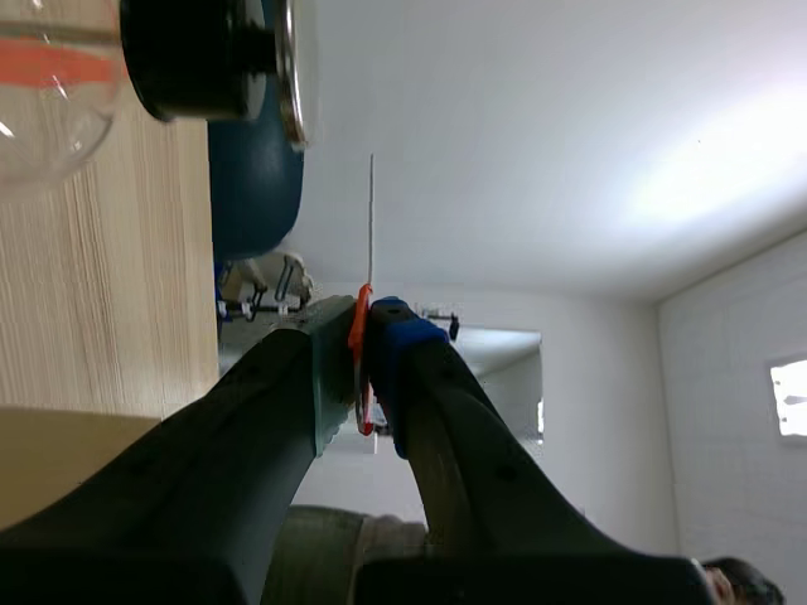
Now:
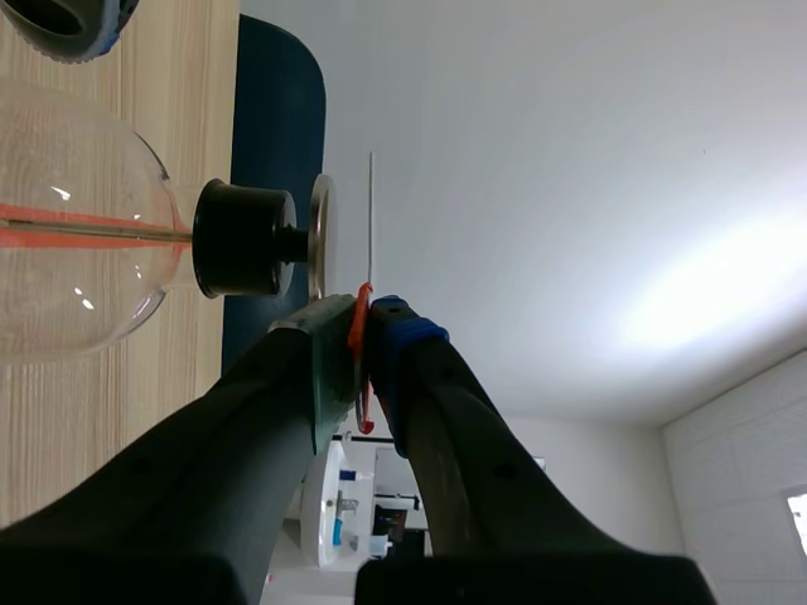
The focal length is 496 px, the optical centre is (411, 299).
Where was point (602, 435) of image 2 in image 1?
[598, 311]
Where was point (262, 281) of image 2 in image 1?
[225, 98]
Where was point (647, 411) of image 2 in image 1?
[645, 288]
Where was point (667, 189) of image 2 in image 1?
[694, 45]
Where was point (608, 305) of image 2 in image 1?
[616, 179]
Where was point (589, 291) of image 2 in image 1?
[597, 164]
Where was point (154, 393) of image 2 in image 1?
[140, 265]
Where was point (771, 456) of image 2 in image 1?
[761, 330]
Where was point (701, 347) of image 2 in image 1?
[707, 223]
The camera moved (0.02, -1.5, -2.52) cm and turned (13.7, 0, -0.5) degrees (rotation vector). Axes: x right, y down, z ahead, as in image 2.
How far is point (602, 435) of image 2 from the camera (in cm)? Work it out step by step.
Match in image 1: (598, 311)
Lens distortion: small
With the camera's turn undone = (598, 311) rotated by (-13.7, 0, 0.5) degrees = (604, 434)
Shift in x = 604 − 602 = 2 px, too small to triangulate
Estimated depth ≈ 260.0 cm
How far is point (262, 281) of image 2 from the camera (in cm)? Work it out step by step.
Match in image 1: (225, 98)
Lens distortion: small
With the camera's turn undone = (225, 98) rotated by (-13.7, 0, 0.5) degrees = (238, 225)
Shift in y = 225 − 281 = -56 px
Pixels from centre = 225 − 299 = -74 px
Depth = (focal length × move down − pixels from centre × move ahead) ÷ shift = (496 × (-1.5) − (-74) × (-2.52)) ÷ (-56) = (-744 − 186.48) ÷ (-56) = -930.48 ÷ (-56) = 16.6 cm
